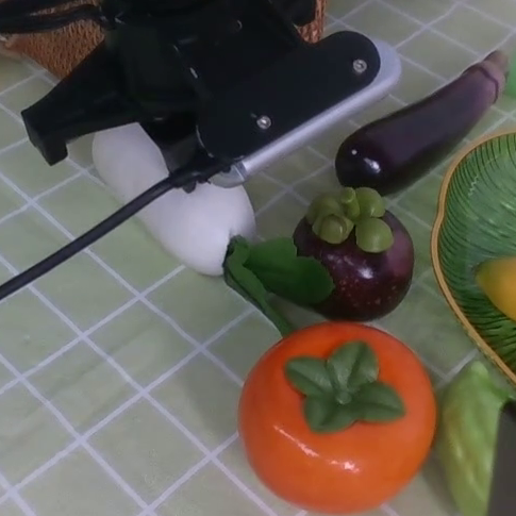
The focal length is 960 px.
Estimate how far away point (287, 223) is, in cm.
55.5
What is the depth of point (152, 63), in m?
0.392
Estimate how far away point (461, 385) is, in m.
0.437
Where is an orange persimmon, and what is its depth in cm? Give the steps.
Pixel: (339, 401)
Edge pixels: (238, 418), (436, 418)
Size in pixels = 436 - 238 = 198 px
Actual size: about 8.4 cm
Distance from the camera = focal length * actual size / size in pixels = 960 * 8.4 / 198 = 40.7 cm
